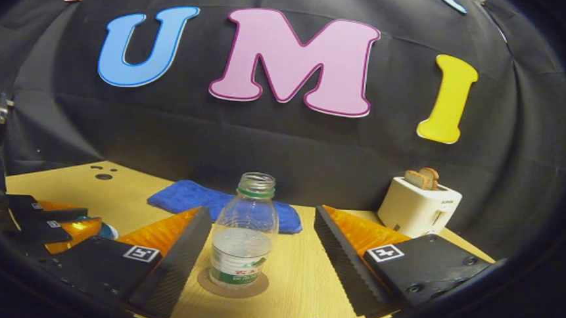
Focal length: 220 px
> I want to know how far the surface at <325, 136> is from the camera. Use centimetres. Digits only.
59.9
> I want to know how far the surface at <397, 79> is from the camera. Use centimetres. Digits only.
54.9
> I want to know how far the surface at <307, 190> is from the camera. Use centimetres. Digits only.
64.4
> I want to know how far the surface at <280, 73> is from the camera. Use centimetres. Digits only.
54.0
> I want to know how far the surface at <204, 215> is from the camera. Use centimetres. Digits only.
13.5
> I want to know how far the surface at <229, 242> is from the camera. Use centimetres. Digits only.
23.3
